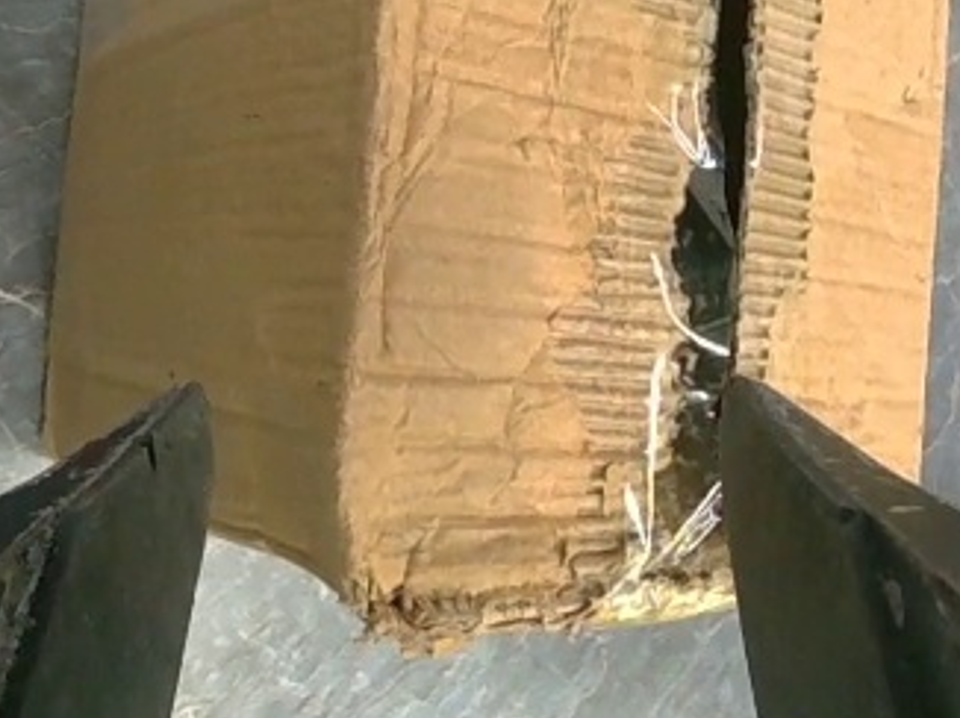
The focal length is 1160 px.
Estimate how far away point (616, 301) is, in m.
0.209
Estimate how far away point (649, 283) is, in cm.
21.3
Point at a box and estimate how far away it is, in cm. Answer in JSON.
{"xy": [505, 113], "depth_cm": 19.4}
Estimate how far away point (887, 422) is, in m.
0.259
